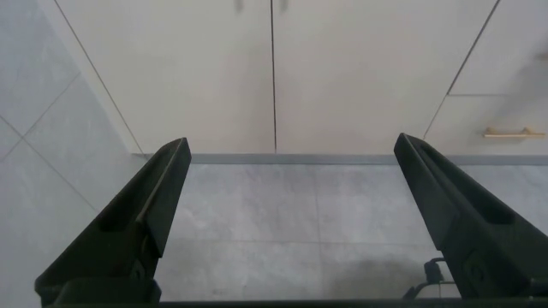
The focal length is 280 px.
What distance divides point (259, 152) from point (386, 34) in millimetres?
483

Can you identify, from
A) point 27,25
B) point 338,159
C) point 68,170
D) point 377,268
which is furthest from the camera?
point 338,159

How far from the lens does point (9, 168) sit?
508 mm

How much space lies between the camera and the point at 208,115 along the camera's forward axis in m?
0.777

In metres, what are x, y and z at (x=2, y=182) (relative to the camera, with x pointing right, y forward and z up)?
(-0.488, 0.496, -0.046)

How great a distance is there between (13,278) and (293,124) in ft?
2.271

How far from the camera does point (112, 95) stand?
734mm

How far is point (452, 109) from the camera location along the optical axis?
74.4 centimetres

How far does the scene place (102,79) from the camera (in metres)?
0.696

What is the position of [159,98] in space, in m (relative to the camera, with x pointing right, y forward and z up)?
(-0.303, 0.737, 0.154)

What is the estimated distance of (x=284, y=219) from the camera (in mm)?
894

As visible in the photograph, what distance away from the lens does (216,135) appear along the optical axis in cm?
84.0

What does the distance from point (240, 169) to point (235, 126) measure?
0.267 m

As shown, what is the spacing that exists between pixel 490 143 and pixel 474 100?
8.16 inches

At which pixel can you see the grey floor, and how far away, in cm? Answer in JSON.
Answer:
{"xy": [282, 213], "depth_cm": 91.1}

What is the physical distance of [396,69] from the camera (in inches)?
25.83

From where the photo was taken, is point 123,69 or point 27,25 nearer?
point 27,25

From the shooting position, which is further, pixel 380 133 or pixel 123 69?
pixel 380 133
